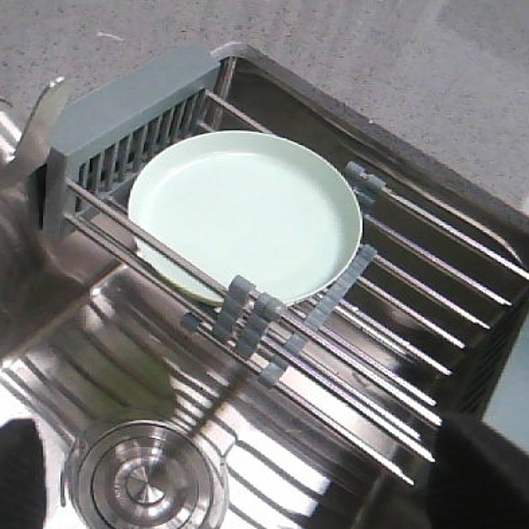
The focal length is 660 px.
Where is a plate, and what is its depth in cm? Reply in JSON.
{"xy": [253, 207], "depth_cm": 55.3}
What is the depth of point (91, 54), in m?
0.541
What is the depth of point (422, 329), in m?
0.585
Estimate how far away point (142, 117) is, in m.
0.512
